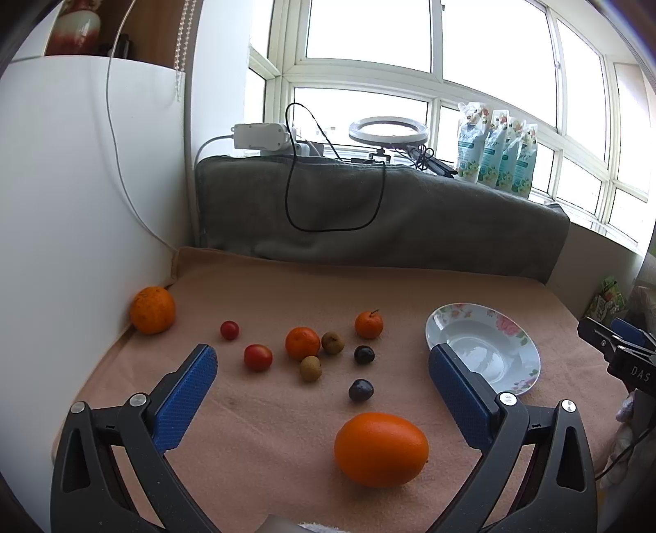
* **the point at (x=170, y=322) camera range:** 30.3 centimetres
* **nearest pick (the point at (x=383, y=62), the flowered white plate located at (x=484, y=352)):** the flowered white plate located at (x=484, y=352)
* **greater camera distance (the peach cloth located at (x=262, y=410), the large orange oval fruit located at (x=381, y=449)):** the peach cloth
